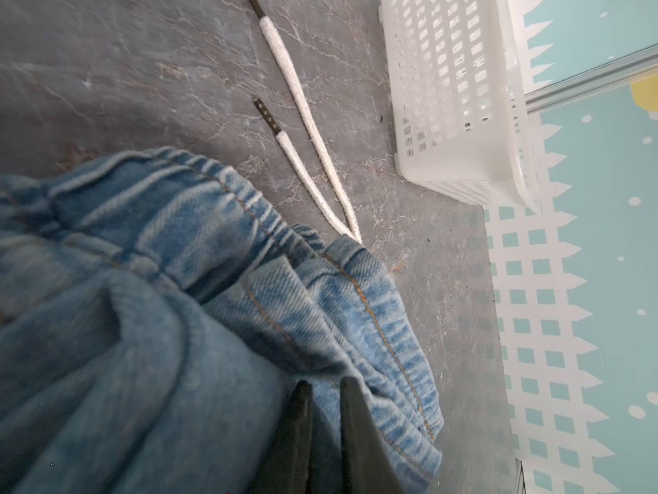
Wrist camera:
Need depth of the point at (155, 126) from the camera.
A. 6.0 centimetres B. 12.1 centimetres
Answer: B. 12.1 centimetres
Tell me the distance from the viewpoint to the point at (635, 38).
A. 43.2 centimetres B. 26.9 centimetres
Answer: A. 43.2 centimetres
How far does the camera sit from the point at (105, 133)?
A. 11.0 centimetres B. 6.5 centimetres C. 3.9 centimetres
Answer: A. 11.0 centimetres
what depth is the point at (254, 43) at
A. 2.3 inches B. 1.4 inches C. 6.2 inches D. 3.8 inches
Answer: C. 6.2 inches
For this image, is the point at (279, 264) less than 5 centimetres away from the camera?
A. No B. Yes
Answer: A. No
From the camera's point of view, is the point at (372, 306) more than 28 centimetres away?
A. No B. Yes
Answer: A. No
